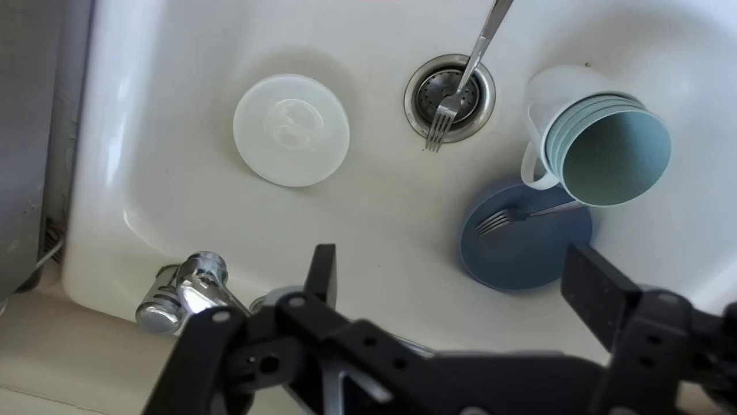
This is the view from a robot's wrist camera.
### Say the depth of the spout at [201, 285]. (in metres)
0.234m

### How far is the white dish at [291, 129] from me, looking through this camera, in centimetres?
50.7cm

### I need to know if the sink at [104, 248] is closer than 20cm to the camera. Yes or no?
No

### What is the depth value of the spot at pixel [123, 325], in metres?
0.460m

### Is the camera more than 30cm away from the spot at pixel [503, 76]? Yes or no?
Yes

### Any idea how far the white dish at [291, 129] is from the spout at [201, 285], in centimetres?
30.6cm

